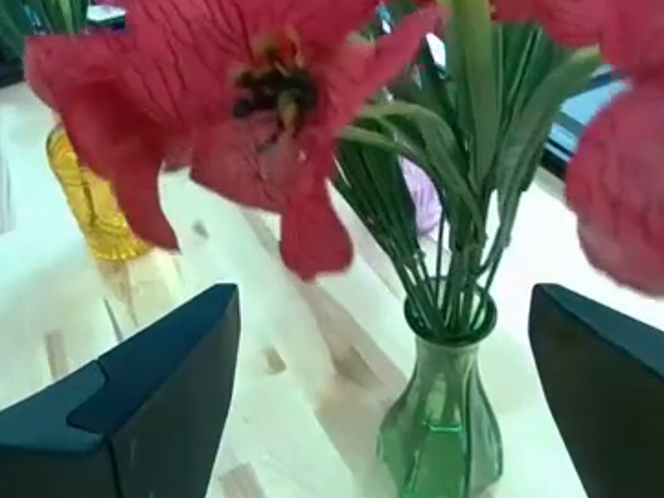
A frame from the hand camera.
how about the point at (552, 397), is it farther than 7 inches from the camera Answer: no
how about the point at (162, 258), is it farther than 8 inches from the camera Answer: yes
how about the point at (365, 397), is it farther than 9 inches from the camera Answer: yes
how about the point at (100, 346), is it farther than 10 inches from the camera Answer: yes
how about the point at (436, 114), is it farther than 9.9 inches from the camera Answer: no
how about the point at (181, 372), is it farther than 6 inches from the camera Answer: no
